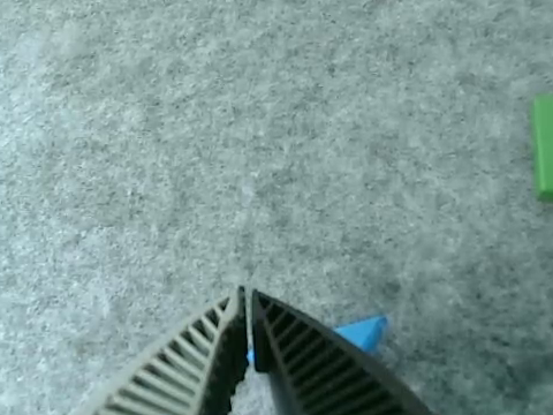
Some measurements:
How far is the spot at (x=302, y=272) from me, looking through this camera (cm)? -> Somewhere near 18.3 cm.
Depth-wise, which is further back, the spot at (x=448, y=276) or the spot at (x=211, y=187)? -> Farther: the spot at (x=211, y=187)
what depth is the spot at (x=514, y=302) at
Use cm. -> Roughly 15.7 cm.
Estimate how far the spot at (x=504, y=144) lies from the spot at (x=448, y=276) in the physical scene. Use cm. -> That's roughly 5.0 cm.
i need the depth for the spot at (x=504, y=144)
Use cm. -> 17.5 cm, roughly.
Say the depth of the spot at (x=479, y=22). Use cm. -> About 19.5 cm from the camera.
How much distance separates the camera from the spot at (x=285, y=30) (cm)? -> Depth: 22.3 cm.
